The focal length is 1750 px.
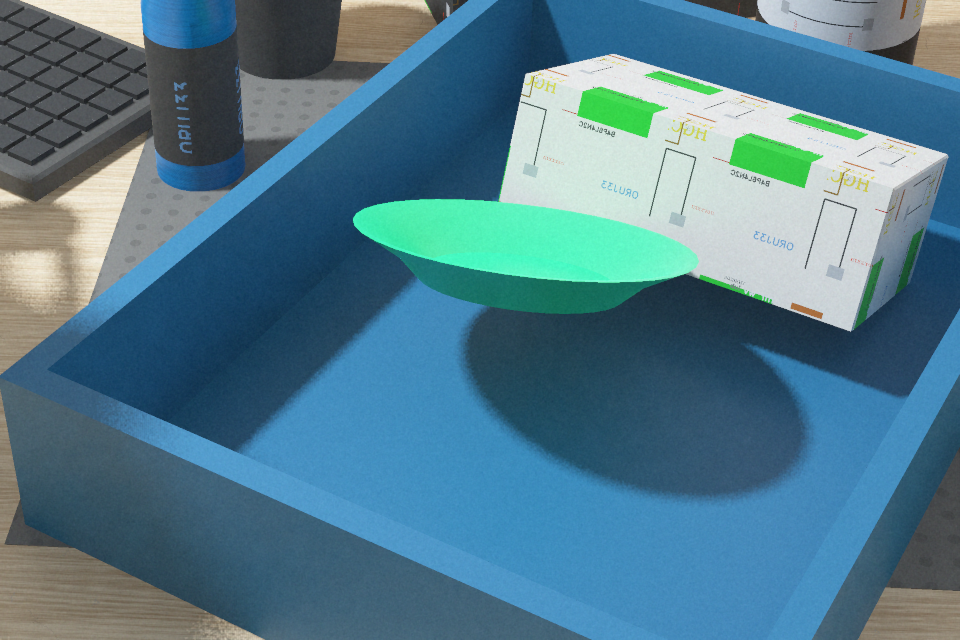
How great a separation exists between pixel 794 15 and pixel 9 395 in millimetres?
473

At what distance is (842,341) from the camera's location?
2.557ft

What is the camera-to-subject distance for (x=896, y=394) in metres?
0.752

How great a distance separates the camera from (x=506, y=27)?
0.890 meters

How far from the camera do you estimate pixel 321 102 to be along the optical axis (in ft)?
3.057

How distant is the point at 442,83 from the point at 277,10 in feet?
0.402

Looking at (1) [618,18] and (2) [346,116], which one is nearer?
(2) [346,116]

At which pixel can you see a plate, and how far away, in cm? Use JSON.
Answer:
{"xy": [524, 252], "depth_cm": 75.3}

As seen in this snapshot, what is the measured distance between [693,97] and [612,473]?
0.191 m

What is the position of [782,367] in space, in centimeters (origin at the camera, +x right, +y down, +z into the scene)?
(13.2, 2.1, 76.4)

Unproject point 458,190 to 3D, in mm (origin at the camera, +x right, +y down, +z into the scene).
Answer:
(-11, -64, 865)

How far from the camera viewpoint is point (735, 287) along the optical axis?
0.749 metres

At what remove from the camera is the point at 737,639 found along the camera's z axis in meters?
0.640

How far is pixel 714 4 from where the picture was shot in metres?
1.008

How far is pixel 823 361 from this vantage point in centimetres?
76.8

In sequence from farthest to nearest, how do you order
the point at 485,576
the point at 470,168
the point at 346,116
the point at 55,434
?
the point at 470,168, the point at 346,116, the point at 55,434, the point at 485,576

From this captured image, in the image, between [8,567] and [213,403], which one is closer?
[8,567]

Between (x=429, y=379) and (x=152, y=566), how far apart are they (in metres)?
0.157
